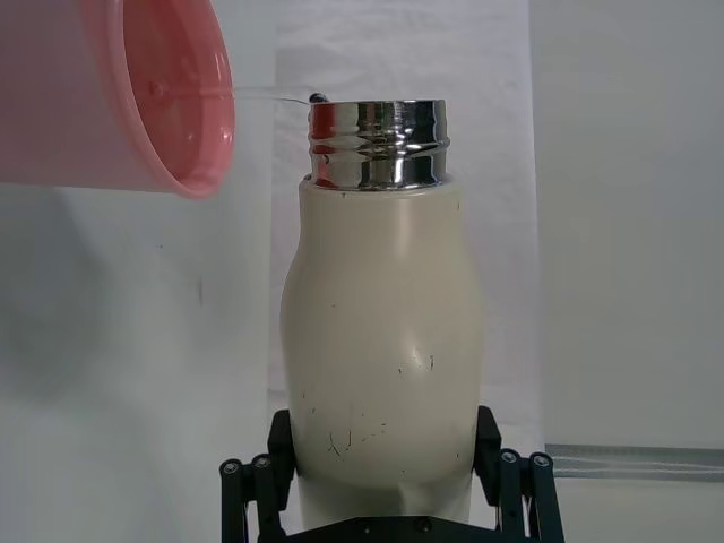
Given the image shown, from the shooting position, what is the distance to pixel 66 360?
0.19m

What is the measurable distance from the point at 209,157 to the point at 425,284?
8.5 cm

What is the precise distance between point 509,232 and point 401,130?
44.7 cm

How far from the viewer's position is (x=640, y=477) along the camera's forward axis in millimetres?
722

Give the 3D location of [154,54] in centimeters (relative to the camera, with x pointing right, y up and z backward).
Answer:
(-6.9, 7.3, -14.4)

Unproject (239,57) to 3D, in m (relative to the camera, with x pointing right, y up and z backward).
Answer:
(-0.113, 0.197, -0.393)

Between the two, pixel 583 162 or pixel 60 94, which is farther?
pixel 583 162

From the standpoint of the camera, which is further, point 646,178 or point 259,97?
point 646,178

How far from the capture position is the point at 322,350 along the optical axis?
129 millimetres

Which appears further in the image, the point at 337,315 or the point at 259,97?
the point at 259,97

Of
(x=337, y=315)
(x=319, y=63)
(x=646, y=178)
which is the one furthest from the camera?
(x=646, y=178)

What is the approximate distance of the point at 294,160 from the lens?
55.8cm

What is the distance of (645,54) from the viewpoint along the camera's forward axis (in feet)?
2.45

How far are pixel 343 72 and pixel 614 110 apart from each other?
495 millimetres

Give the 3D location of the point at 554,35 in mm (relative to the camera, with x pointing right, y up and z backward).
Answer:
(331, 427, -773)

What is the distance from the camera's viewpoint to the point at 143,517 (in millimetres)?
242

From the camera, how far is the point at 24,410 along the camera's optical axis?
0.17 meters

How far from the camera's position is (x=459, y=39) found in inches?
22.07

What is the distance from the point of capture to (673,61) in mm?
744

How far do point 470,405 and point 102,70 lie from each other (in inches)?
5.26

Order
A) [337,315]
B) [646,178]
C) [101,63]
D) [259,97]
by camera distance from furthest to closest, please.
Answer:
[646,178] → [259,97] → [337,315] → [101,63]

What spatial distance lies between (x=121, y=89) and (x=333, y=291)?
6.9cm

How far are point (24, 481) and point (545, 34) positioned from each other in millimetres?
911
